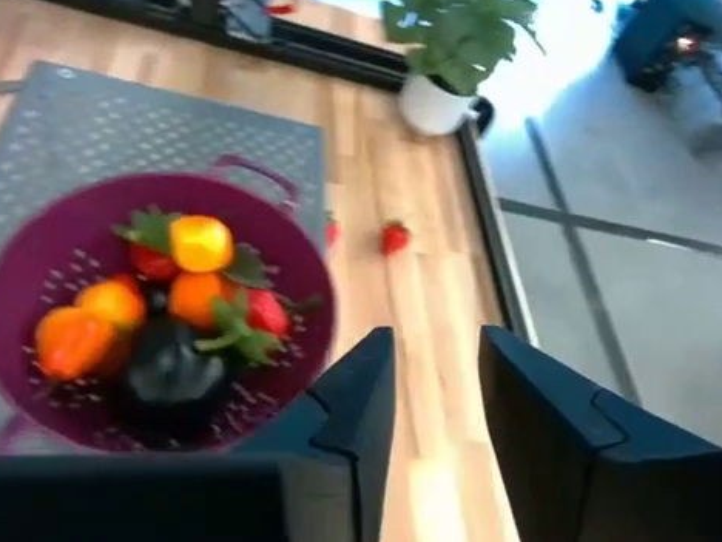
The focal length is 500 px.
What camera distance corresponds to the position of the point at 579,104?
2916mm

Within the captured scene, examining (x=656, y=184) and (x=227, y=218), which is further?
(x=656, y=184)

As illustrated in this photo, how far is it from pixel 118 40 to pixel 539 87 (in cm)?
274.8

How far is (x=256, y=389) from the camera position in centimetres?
26.9

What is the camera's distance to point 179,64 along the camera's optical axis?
62.5cm

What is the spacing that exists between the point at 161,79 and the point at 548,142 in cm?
233.9

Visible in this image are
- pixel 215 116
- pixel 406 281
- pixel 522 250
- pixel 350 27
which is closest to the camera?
pixel 215 116

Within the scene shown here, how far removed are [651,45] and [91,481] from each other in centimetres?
395.8

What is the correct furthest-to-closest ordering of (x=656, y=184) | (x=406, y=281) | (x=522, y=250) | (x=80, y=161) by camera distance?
(x=656, y=184)
(x=522, y=250)
(x=406, y=281)
(x=80, y=161)

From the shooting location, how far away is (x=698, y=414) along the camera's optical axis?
182.0cm

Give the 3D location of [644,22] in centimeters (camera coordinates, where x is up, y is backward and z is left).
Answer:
(168.6, -322.5, -192.1)

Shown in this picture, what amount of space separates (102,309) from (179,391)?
0.199 feet

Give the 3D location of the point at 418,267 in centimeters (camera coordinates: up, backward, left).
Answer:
(0.4, -57.5, -6.7)

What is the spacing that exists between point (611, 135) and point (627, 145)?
11.0 centimetres

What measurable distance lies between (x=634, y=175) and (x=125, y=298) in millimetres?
2948

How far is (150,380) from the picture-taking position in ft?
0.74

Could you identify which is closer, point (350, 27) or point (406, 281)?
point (406, 281)

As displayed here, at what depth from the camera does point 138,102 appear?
1.276 ft

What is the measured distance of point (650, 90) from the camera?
10.917 ft

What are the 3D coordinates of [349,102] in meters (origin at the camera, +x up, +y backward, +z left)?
(0.233, -0.699, 0.015)

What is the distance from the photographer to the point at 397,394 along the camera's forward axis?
1.568 ft

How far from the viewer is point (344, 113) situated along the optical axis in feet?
2.24
